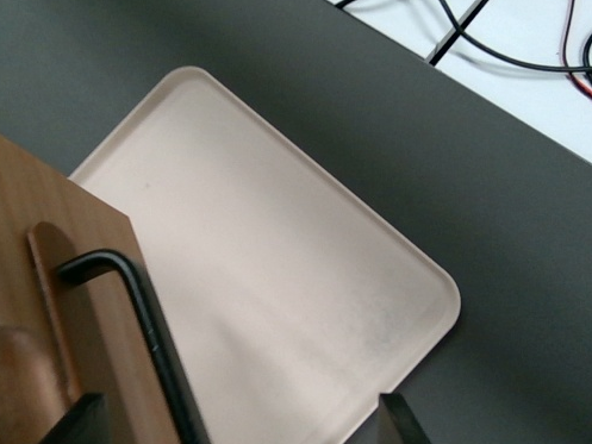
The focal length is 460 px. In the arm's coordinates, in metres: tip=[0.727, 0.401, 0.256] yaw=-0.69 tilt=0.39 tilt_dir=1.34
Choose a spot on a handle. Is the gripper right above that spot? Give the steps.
Handle: pixel (154, 327)
Going straight down, the gripper lands at: (312, 368)
Gap right in the image ≈ -0.033 m
Gap up in the image ≈ 0.026 m
Image right, in the arm's axes = (cos(yaw), sin(yaw)) = (cos(-0.69), sin(-0.69)) = (0.771, -0.637)
Image up, in the arm's axes = (-sin(yaw), cos(yaw)) = (0.637, 0.771)
Move = gap right × image right + gap up × image up = -0.033 × (0.771, -0.637) + 0.026 × (0.637, 0.771) = (-0.009, 0.041) m
Goal = tip + move = (0.727, 0.401) + (-0.009, 0.041) = (0.718, 0.442) m
Length of the move = √((-0.009)² + 0.041²) = 0.042 m
Lined up (within 0.02 m)? 0.042 ≥ 0.02, so no
